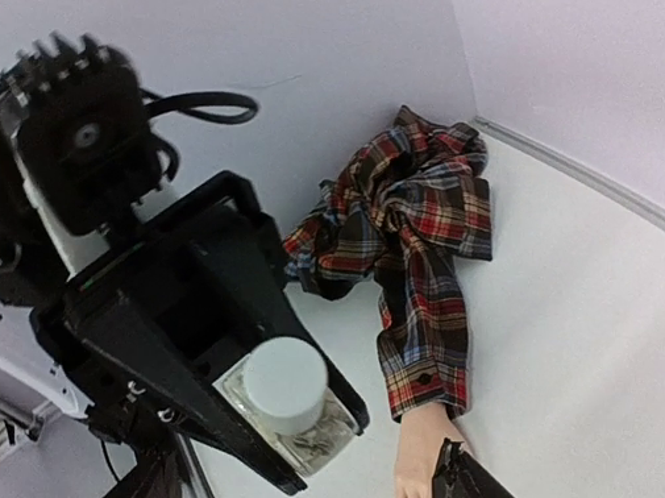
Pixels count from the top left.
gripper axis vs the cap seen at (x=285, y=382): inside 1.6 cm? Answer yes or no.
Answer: No
